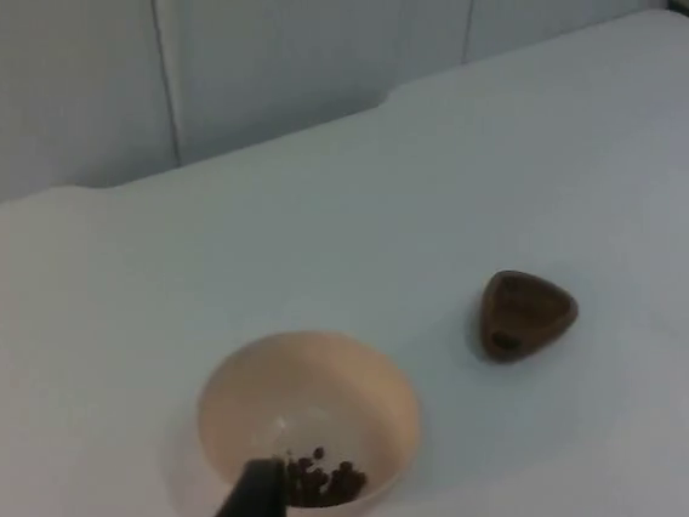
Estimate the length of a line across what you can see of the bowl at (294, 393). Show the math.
Physical size ~ 14.5 cm
Edges: (200, 396), (418, 428)
Size in pixels = sqrt((418 - 200)**2 + (428 - 396)**2) = 220 px
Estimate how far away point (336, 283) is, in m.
0.676
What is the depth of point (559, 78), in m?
0.960
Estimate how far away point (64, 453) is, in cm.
54.2
